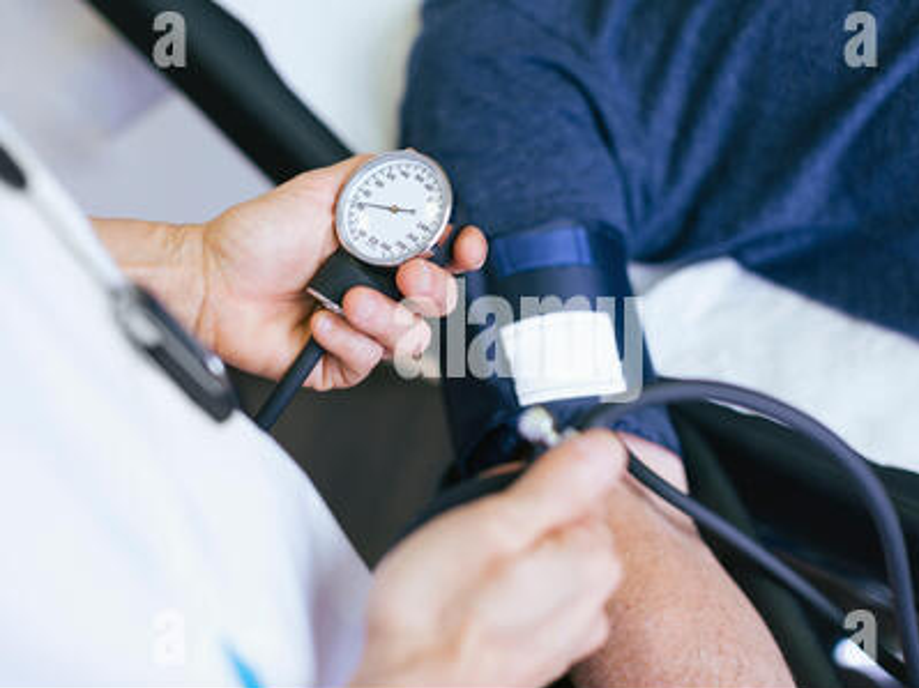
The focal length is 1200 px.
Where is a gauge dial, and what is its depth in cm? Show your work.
Pixel: (395, 208)
Opposite edges: (346, 249), (441, 169)
Span in pixels = √((441 − 346)² + (249 − 169)²) = 124 px
Physical span ≈ 6.2 cm
Distance from the camera = focal length × physical span / span in pixels = 1200 × 6.2 / 124 = 60.0 cm
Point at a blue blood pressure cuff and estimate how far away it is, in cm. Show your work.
Pixel: (544, 341)
Opposite edges: (459, 475), (613, 235)
Span in pixels = √((613 − 459)² + (475 − 235)²) = 285 px
Physical span ≈ 15.3 cm
Distance from the camera = focal length × physical span / span in pixels = 1200 × 15.3 / 285 = 64.4 cm
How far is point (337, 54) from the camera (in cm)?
85.2
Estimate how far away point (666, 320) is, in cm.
77.3
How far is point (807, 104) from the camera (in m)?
0.708
